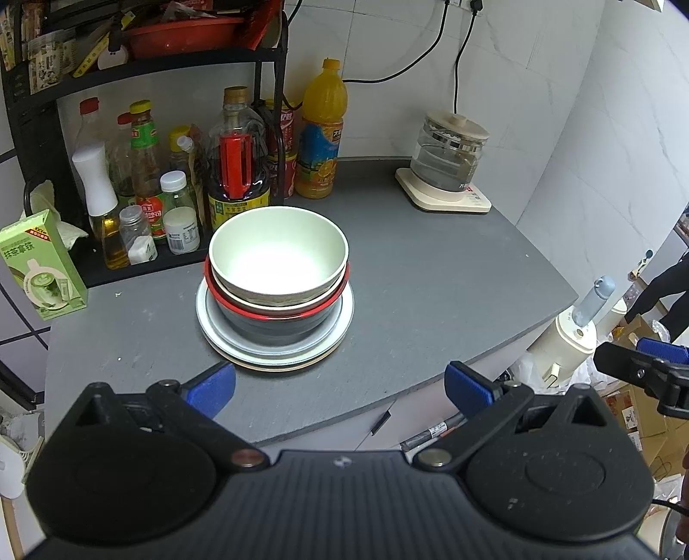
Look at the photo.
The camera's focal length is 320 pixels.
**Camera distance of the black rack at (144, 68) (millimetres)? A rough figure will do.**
260 mm

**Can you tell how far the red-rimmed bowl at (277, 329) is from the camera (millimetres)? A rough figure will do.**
343 mm

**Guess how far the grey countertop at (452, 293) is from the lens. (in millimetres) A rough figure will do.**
523 mm

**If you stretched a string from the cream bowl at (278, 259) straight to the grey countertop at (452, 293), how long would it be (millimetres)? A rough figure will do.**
300 mm

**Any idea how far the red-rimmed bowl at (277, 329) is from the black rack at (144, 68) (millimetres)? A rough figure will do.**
359 mm

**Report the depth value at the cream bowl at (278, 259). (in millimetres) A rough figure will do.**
396 mm

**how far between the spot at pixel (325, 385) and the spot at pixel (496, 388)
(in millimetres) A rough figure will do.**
310 mm

